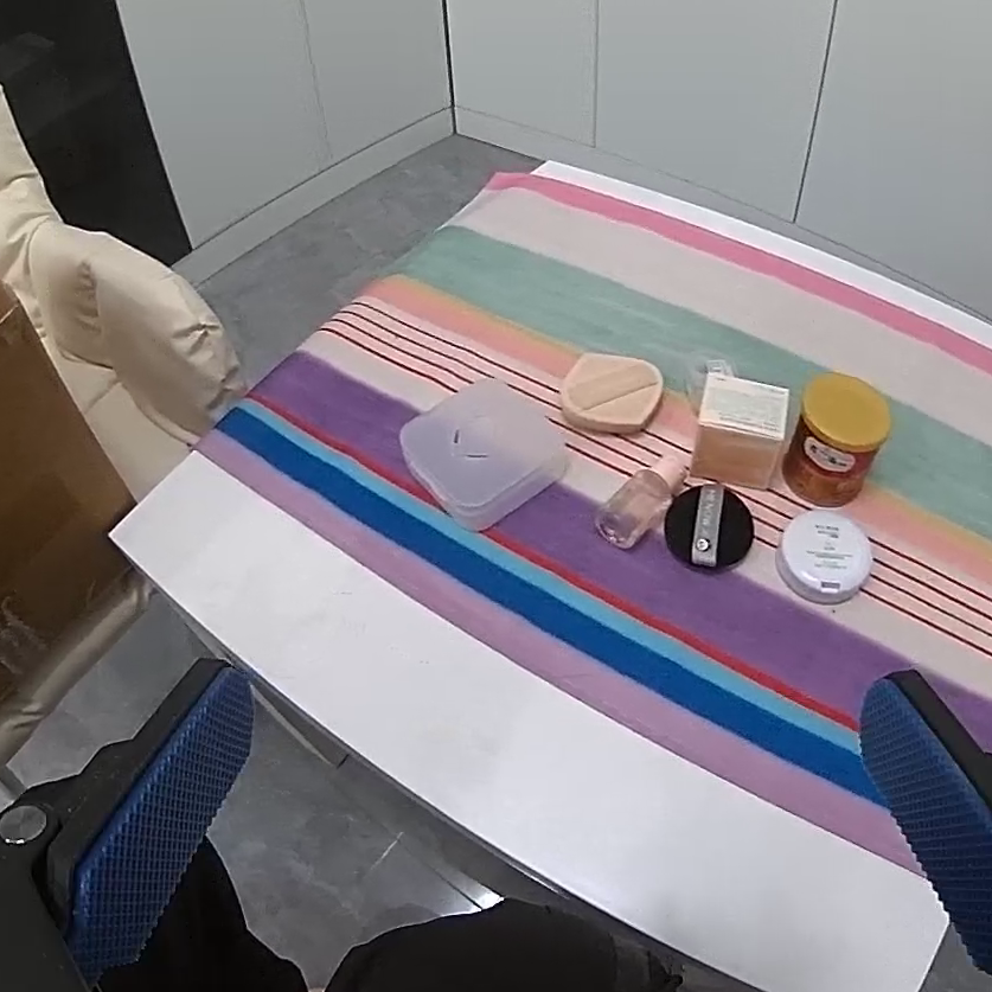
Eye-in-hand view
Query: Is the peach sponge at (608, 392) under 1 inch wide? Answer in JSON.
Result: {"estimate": false}
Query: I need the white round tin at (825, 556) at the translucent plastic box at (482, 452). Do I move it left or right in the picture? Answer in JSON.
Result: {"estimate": "left"}
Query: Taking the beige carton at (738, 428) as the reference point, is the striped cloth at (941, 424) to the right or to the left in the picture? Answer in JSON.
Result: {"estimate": "right"}
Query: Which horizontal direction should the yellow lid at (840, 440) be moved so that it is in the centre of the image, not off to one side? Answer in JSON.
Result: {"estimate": "left"}
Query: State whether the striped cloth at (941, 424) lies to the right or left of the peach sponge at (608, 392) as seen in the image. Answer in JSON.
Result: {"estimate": "right"}
